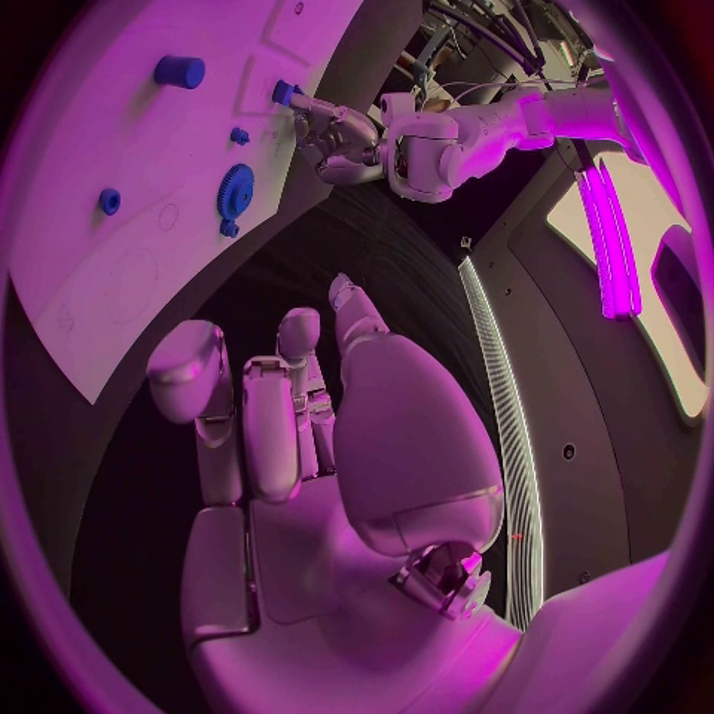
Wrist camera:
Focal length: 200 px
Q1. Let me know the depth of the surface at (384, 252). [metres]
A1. 1.518 metres, roughly.

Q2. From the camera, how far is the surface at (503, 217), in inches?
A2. About 83.3 inches.

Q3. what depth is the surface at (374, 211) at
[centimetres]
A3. The camera is 187.4 centimetres from the surface at (374, 211).

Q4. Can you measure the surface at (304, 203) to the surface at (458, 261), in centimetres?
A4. Roughly 296.0 centimetres in a straight line.

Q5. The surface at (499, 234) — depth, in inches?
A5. 83.2 inches or so.

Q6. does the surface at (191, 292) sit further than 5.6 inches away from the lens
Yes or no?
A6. Yes

